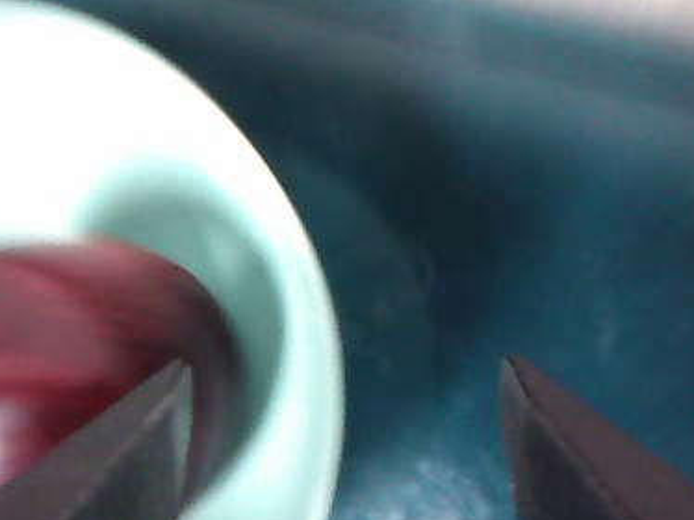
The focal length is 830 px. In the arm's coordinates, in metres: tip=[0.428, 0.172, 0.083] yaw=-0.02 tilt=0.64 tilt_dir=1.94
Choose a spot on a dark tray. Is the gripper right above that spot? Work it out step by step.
Dark tray: pixel (680, 227)
Spot straight below the gripper: (412, 382)
Gap right in the picture ~ 0.053 m
Gap up in the picture ~ 0.031 m
Picture right, in the arm's axes = (cos(yaw), sin(yaw)) = (cos(-0.02), sin(-0.02)) = (1.000, -0.020)
Picture up, in the arm's axes = (-sin(yaw), cos(yaw)) = (0.020, 1.000)
Move = gap right * picture right + gap up * picture up = 0.053 * (1.000, -0.020) + 0.031 * (0.020, 1.000) = (0.054, 0.030) m
Target = tip + move = (0.428, 0.172) + (0.054, 0.030) = (0.482, 0.202) m
Length of the move = sqrt(0.054**2 + 0.030**2) = 0.062 m
Lined up (within 0.02 m)? 0.062 >= 0.02, so no
